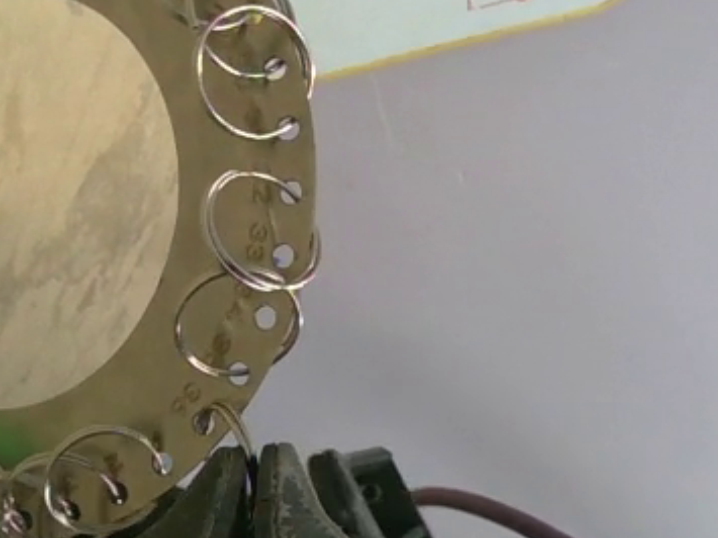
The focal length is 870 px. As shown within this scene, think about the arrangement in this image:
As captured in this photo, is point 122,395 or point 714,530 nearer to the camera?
point 122,395

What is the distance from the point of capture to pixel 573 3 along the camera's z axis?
2.075 ft

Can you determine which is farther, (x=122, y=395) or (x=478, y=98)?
(x=478, y=98)

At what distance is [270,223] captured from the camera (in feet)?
0.505

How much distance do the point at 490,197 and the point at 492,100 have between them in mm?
75

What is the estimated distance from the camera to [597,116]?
2.229ft

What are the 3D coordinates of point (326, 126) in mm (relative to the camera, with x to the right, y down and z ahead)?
(-28, -115, 717)

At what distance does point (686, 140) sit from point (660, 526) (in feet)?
1.053

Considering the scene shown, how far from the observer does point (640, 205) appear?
2.257ft

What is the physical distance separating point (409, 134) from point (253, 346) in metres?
0.570

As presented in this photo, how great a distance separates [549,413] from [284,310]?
2.029ft

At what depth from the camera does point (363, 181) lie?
2.364ft

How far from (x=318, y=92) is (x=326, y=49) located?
13.1 cm

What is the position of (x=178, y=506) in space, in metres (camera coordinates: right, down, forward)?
(-0.023, 0.030, 0.106)

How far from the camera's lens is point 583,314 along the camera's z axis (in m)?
0.714

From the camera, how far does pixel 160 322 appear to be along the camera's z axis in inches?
6.28

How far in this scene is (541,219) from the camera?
703 millimetres

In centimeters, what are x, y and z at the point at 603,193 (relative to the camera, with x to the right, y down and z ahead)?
(18.8, -5.8, 69.1)

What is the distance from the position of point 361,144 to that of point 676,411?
0.336 meters

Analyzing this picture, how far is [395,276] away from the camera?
0.734m
